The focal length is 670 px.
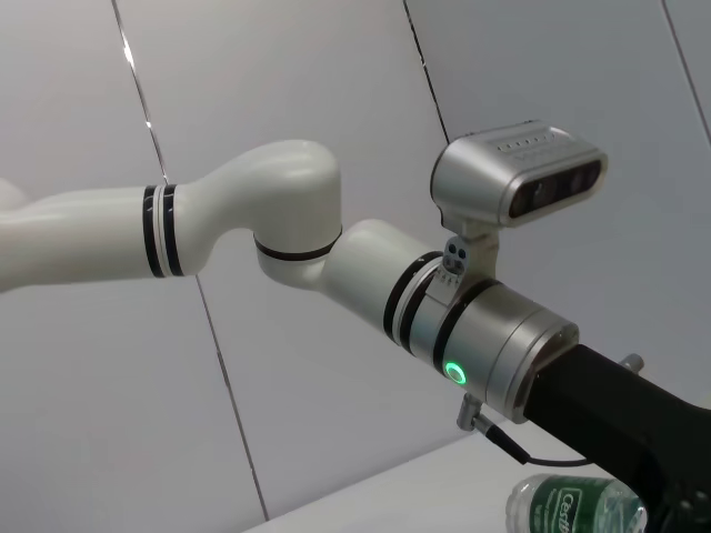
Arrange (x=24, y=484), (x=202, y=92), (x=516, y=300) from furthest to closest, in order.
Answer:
1. (x=202, y=92)
2. (x=24, y=484)
3. (x=516, y=300)

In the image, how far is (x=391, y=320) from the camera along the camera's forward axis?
41.1 centimetres

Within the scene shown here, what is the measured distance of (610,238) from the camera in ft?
2.470

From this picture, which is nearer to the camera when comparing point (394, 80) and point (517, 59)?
point (517, 59)

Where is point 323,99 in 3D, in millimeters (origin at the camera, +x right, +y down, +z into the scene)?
(-53, -231, 920)

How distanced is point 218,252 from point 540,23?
46.4 cm

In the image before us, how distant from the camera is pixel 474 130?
920 mm

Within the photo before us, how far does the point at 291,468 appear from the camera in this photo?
2.763 feet

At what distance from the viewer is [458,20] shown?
88.7 cm

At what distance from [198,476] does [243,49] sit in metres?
0.544

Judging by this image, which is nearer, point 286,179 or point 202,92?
point 286,179

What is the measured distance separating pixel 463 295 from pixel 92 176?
1.888 ft

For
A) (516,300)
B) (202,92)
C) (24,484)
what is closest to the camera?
(516,300)

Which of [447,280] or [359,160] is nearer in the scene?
[447,280]

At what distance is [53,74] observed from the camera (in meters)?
0.806

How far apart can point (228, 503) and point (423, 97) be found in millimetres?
609

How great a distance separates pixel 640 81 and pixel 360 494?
55.0 cm

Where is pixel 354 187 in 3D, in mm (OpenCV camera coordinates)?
(-11, -111, 920)

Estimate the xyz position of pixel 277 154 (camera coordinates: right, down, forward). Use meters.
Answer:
(-0.053, -0.071, 0.420)

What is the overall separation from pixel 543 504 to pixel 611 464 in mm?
118

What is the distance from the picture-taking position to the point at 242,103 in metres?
0.880

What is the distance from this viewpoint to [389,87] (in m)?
0.958

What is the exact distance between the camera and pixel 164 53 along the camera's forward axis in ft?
2.801
